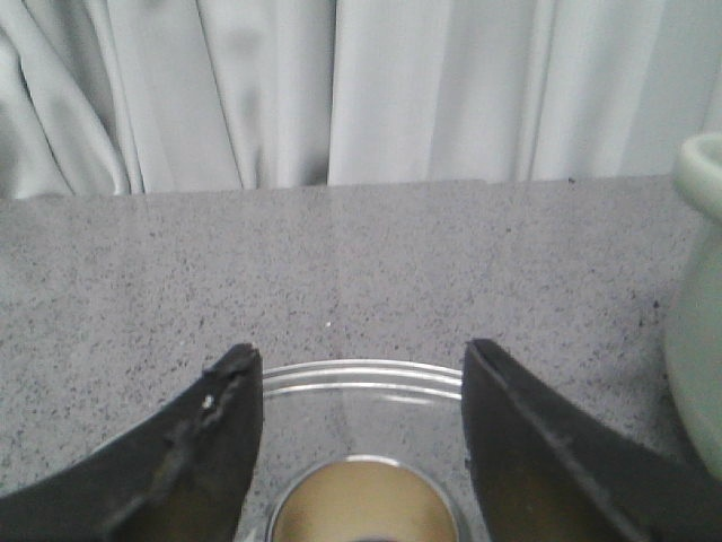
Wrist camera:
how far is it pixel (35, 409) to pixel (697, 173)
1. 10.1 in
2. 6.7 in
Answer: 1
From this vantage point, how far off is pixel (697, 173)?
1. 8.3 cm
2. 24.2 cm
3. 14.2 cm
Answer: 3
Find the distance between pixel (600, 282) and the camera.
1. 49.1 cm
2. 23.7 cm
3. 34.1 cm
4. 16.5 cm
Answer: 3
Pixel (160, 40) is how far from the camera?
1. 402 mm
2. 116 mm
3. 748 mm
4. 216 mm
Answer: 1
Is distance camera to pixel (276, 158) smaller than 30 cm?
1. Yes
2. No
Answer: 2
